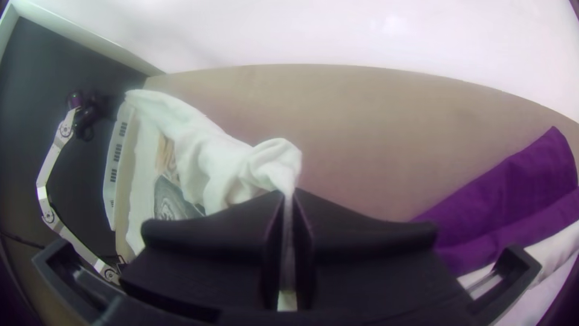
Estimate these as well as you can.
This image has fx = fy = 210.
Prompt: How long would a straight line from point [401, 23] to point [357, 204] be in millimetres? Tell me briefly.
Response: Straight-line distance, point [401, 23] to point [357, 204]: 255 millimetres.

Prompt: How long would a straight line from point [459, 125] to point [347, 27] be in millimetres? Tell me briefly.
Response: Straight-line distance, point [459, 125] to point [347, 27]: 235 millimetres.

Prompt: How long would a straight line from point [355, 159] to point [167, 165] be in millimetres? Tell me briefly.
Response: Straight-line distance, point [355, 159] to point [167, 165]: 364 millimetres.

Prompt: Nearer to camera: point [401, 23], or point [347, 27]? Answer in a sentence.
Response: Point [401, 23] and point [347, 27] differ in depth, and the closer of them is point [401, 23].

